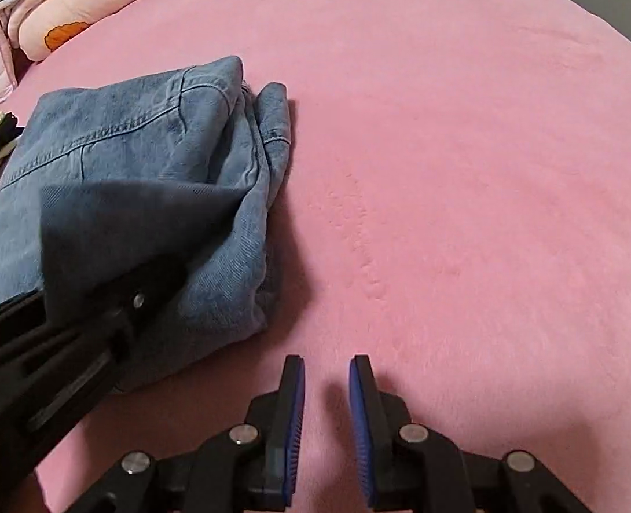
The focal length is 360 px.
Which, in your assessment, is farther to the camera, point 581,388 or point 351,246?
point 351,246

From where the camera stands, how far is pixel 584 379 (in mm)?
126

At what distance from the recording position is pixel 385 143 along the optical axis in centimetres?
23.6

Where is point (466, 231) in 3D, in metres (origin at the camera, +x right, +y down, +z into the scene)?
(0.084, -0.014, 0.187)

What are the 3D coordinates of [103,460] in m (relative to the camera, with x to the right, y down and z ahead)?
(-0.127, 0.119, 0.157)

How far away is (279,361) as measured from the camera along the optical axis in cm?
17.2

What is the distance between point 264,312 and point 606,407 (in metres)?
0.184

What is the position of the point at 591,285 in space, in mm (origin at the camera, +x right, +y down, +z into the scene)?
(146, 14, 147)

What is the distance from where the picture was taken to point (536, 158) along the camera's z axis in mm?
199

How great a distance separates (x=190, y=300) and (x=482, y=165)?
7.50 inches

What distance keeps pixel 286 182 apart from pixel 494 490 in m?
0.213

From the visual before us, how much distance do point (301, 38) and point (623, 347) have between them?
1.350 feet

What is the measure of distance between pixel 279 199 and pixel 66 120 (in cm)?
19.6

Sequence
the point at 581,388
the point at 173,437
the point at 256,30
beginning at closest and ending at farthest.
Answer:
the point at 581,388 < the point at 173,437 < the point at 256,30

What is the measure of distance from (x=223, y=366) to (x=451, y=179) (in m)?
0.173

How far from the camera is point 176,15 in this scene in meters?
0.566

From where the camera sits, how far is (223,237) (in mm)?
179

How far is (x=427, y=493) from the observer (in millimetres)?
57

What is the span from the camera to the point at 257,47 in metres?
0.369

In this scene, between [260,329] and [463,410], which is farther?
[260,329]

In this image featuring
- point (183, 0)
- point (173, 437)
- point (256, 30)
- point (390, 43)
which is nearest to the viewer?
point (173, 437)

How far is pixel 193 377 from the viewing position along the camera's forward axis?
0.573 feet

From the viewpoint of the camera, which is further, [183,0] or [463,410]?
[183,0]
